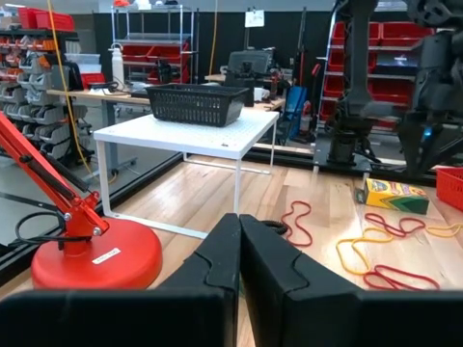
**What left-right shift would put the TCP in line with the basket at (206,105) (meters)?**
About 0.018 meters to the left.

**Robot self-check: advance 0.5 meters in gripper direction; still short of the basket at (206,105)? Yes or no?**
no

